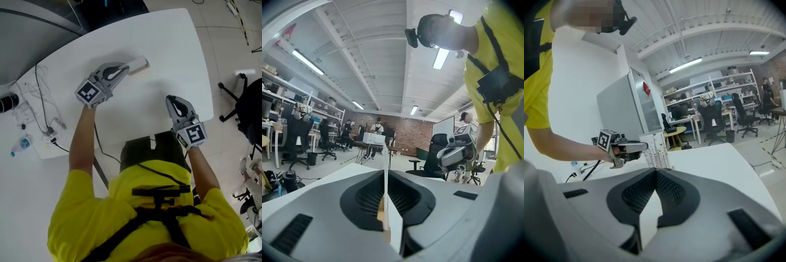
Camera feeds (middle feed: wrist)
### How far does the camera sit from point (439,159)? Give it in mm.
Maybe 200 millimetres.

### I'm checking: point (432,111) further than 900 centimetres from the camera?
No

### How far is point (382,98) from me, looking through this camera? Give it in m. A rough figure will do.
3.95 metres.

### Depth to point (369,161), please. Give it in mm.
I'd estimate 2731 millimetres.

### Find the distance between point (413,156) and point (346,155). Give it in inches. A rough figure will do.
approx 147 inches

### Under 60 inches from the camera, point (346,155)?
No

